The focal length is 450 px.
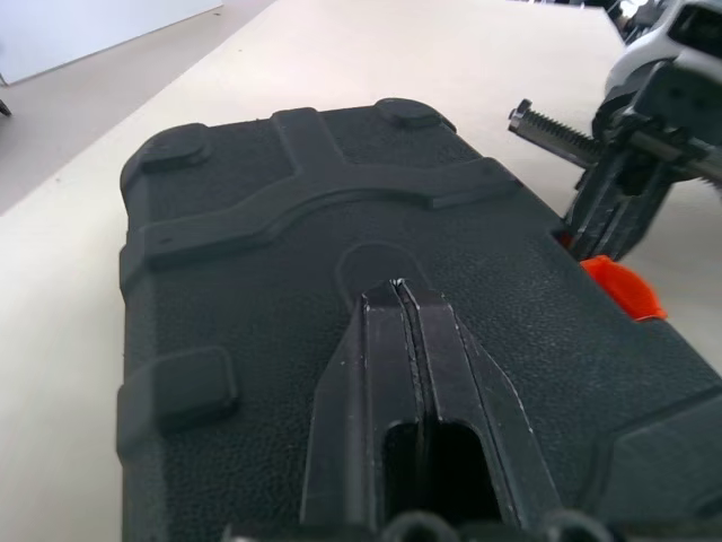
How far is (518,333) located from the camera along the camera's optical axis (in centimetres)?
10.8

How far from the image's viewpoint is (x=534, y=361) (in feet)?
0.336

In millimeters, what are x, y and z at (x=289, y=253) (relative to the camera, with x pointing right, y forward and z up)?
(-20, 122, 6)

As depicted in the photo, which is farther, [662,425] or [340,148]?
[340,148]

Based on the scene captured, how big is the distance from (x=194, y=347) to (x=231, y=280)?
0.021m

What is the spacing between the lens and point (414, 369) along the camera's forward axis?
0.065 m

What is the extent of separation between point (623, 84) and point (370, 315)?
0.644 ft

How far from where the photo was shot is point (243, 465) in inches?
3.27

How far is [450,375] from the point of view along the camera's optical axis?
0.064m

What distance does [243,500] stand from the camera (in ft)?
0.258

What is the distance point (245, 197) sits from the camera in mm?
140

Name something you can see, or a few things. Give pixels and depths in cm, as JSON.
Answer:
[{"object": "textured lid", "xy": [283, 226], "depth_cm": 12.9}]

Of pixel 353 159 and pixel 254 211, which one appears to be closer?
pixel 254 211

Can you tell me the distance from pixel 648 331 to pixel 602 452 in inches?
1.51

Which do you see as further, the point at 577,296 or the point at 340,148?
the point at 340,148

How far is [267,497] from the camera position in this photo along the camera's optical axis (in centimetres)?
7.9

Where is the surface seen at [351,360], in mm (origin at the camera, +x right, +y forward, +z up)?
(-1, 69, -13)

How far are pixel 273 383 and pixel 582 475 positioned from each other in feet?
0.208
